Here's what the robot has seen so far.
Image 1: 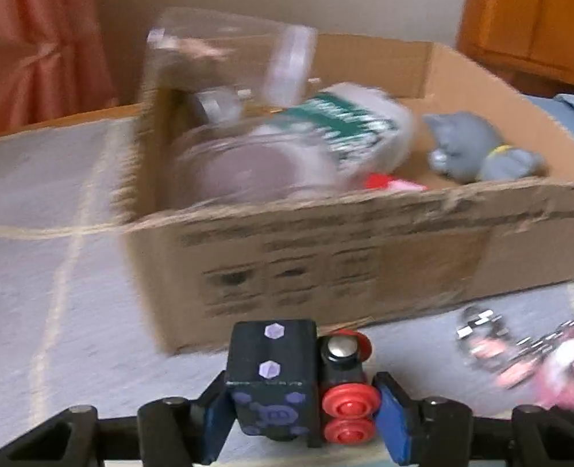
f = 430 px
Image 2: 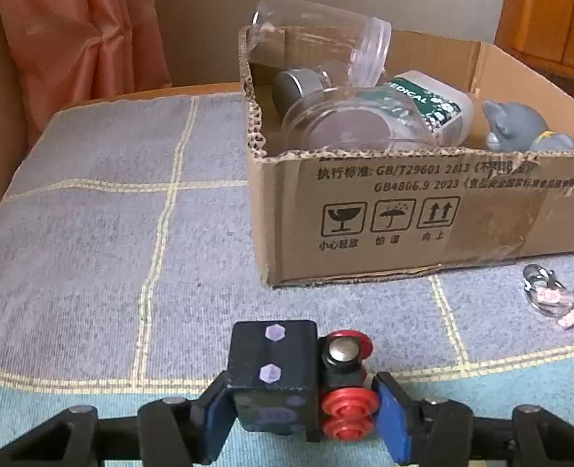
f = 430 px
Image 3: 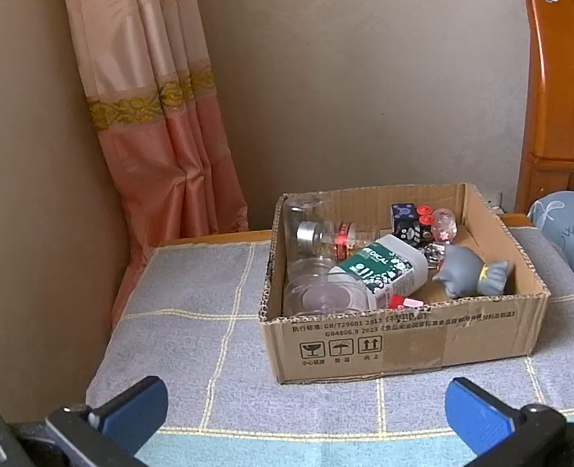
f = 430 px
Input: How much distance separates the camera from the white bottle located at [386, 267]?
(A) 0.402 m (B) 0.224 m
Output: (A)
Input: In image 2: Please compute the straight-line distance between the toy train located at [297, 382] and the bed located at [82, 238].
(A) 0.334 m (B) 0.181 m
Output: (B)
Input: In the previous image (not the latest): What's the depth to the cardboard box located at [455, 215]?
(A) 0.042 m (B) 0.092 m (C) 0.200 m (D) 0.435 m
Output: (C)
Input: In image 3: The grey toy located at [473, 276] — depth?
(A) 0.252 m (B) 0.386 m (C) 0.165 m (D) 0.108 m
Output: (B)
